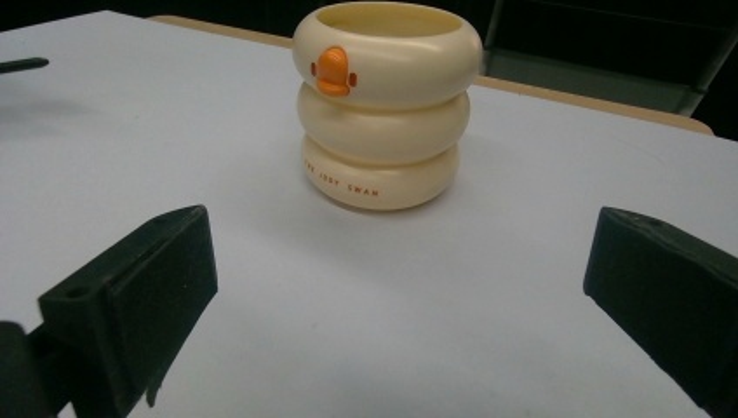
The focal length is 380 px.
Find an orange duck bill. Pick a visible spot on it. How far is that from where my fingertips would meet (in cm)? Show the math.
Where the fingertips would meet: at (398, 230), depth ≈ 11.2 cm
Orange duck bill: at (333, 72), depth ≈ 17.3 cm
Ahead = object depth - fingertip depth = 17.3 - 11.2 = 6.1 cm
Right of the fingertips ≈ -2.5 cm
Down from the fingertips ≈ -6.9 cm
Total distance = √(ahead² + right² + down²) = √(6.1² + (-2.5)² + (-6.9)²) = 9.5 cm
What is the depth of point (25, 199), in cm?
22.5
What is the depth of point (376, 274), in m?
0.192
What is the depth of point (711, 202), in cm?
25.1
